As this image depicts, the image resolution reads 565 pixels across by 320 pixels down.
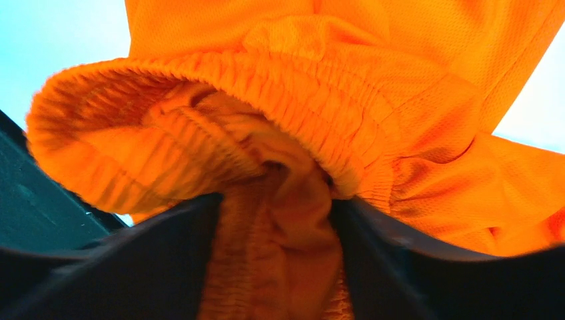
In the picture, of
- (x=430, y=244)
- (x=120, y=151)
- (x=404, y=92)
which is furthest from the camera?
(x=404, y=92)

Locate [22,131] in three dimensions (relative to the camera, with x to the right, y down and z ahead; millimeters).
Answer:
(-143, -15, 157)

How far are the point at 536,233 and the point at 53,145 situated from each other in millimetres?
241

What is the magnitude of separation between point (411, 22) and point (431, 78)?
0.092ft

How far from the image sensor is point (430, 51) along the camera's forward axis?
13.4 centimetres

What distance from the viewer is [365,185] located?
12.7 centimetres

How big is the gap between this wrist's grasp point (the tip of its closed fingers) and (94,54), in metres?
0.120

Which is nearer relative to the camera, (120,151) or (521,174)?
(120,151)

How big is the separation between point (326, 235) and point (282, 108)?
0.056 m

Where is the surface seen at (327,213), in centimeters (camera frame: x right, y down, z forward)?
(2.0, 2.3, 12.1)

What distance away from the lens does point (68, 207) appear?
16.3cm

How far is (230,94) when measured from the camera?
0.111 meters

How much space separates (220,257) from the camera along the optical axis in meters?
0.122

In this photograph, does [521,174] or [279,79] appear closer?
[279,79]

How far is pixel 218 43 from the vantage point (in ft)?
0.441

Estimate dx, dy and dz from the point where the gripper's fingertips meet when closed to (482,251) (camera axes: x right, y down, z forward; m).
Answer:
(0.110, 0.031, 0.002)

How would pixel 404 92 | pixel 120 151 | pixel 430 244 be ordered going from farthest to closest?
pixel 404 92 > pixel 120 151 > pixel 430 244

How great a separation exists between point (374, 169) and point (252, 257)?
2.57 inches

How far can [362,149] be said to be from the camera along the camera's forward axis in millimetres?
121

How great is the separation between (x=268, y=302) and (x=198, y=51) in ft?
0.381

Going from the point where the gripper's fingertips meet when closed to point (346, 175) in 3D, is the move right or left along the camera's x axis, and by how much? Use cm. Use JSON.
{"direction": "right", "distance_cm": 2.9}

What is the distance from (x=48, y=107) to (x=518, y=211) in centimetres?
21.9

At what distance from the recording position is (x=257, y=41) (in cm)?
13.1

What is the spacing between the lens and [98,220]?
0.166 m

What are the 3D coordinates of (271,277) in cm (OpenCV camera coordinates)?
(-0.4, 5.0, 12.0)

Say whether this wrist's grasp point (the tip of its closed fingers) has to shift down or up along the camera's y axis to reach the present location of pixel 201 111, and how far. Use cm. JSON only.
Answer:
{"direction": "up", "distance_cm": 3.8}
